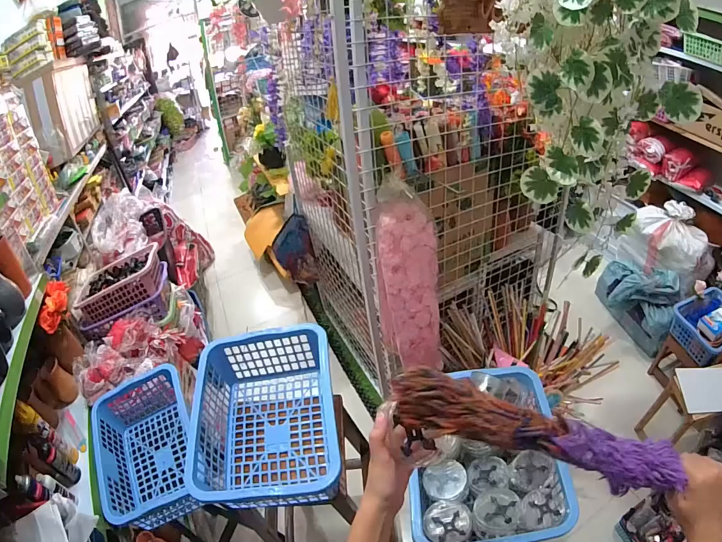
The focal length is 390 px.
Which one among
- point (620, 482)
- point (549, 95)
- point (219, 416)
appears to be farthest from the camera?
point (219, 416)

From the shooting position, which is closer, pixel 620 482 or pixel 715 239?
pixel 620 482

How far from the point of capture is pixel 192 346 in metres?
1.70

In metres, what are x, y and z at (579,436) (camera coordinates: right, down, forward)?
(0.220, 0.170, 0.329)

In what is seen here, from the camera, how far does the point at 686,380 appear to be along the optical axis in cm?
105.4

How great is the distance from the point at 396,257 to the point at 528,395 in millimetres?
444

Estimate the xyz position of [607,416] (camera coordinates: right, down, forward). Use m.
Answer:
(1.315, 0.790, 1.705)

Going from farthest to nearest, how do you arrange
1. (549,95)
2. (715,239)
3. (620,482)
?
(715,239)
(549,95)
(620,482)

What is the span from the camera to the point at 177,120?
5504 millimetres

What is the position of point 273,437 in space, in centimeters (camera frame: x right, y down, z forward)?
(-21.1, 37.6, 82.6)

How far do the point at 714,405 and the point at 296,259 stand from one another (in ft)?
6.18

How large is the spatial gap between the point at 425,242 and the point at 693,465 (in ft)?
2.43

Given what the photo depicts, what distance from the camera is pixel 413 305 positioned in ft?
3.21

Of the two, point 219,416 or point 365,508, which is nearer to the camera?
point 365,508

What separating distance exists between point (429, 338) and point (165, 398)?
32.10 inches

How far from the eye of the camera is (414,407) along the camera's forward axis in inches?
15.30

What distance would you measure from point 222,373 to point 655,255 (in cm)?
209.2

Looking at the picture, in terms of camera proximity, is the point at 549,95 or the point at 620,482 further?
the point at 549,95

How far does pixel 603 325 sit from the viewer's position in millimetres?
1873

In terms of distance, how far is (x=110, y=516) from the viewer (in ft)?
2.09

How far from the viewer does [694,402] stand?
3.176ft

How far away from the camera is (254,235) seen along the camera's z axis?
2519 millimetres

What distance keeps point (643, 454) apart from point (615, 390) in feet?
5.86
